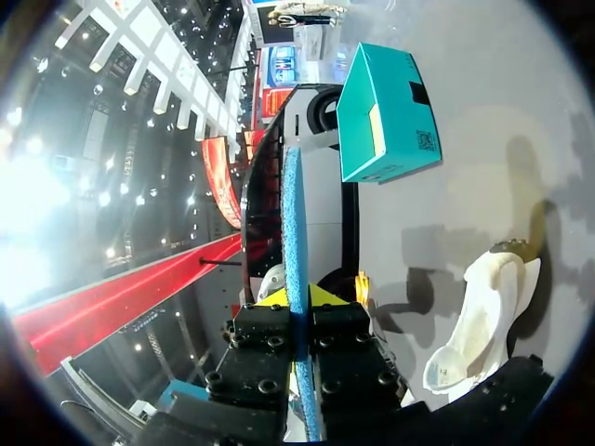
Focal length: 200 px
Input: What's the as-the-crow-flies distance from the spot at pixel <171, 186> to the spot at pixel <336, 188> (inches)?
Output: 219.9
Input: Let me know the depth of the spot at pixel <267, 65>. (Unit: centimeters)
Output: 625.0
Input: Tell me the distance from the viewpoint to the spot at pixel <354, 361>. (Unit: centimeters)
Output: 6.1
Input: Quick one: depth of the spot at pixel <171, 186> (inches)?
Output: 216.9
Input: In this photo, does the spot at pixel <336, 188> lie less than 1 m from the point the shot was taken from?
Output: no
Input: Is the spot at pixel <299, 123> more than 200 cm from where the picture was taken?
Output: yes
